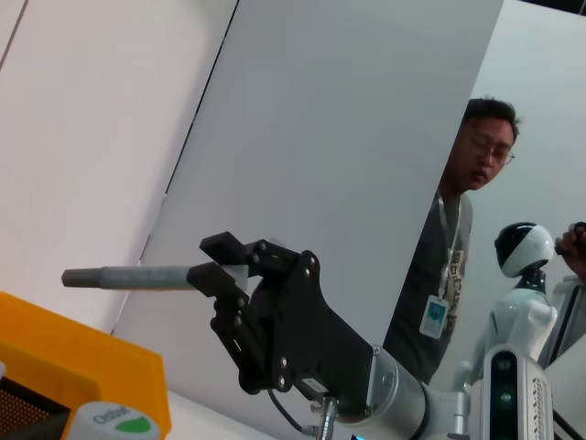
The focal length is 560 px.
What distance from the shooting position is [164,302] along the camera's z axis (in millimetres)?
899

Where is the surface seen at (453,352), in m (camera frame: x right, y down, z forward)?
(0.757, 0.589, 2.543)

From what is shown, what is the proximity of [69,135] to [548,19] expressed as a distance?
2950 mm

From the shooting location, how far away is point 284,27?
92.3 centimetres

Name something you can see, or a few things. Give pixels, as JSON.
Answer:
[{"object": "knife", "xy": [129, 276]}]

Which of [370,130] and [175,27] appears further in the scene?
[370,130]

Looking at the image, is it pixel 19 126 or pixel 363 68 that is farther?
pixel 363 68

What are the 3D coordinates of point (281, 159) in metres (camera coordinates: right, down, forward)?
(-0.008, -0.101, 0.898)

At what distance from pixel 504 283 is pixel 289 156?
201.1 cm

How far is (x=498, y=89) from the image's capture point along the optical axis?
286.0cm

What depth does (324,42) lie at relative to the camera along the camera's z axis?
91.1cm

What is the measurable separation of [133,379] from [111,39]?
1.266 ft

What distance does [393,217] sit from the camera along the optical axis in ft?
2.829

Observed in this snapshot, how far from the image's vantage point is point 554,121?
273.9cm

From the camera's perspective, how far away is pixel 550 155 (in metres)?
2.701

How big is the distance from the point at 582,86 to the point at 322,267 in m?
2.490

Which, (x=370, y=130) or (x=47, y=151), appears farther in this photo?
(x=370, y=130)

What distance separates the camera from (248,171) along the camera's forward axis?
903 millimetres
